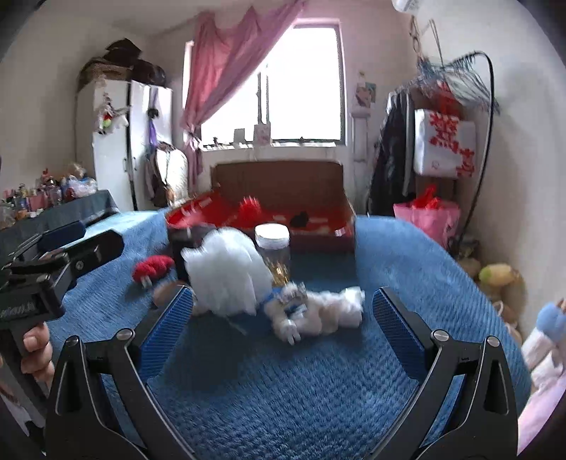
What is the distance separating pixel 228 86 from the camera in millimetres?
1834

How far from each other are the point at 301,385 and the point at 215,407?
0.073 metres

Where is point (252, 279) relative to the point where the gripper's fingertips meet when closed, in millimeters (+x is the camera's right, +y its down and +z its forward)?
(-29, 16, 82)

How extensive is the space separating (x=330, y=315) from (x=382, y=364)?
0.077m

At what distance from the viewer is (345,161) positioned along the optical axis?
74.78 inches

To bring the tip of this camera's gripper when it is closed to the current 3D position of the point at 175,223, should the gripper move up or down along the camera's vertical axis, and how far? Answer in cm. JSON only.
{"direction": "up", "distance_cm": 4.3}

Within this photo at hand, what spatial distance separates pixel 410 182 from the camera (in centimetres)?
100.1

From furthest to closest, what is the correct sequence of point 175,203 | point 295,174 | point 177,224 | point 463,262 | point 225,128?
1. point 225,128
2. point 175,203
3. point 463,262
4. point 295,174
5. point 177,224

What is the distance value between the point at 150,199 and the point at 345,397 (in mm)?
2184

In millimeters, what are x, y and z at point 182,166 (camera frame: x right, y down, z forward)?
(-1032, -620, 2056)

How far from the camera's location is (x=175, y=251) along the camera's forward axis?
10.89 inches

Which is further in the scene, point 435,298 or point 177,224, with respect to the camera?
point 177,224

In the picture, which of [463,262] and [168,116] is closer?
[463,262]

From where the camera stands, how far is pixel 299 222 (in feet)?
1.546

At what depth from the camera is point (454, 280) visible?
0.256 metres

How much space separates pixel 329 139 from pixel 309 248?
187.7cm

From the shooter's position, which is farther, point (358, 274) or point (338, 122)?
point (338, 122)

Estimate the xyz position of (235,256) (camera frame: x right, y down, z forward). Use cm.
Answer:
(-4.6, 3.0, 21.0)

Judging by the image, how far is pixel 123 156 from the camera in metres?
1.480

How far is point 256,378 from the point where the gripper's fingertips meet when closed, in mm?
99

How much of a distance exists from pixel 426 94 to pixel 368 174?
1.118 m

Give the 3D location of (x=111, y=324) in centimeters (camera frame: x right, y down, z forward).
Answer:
(-20.7, 12.0, 18.6)

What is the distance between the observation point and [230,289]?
197mm

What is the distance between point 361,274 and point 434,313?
0.127m

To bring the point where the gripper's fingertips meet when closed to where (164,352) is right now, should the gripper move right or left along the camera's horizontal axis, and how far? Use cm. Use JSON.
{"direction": "left", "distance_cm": 5.0}

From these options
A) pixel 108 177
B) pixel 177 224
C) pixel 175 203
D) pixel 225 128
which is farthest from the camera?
pixel 225 128

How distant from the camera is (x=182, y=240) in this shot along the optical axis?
0.270 m
